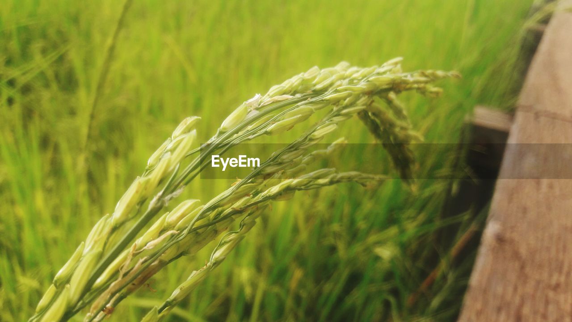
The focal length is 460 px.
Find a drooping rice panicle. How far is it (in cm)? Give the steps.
Pixel: (265, 184)
Endpoints: (30, 319), (453, 73)
Size in pixels = √((453 − 30)² + (319 − 73)²) = 489 px
True size ≈ 18.0 cm
Distance from the camera = focal length × true size / size in pixels = 460 × 18.0 / 489 = 16.9 cm
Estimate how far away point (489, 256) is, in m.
0.252
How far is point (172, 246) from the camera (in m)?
0.160
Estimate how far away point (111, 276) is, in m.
0.154
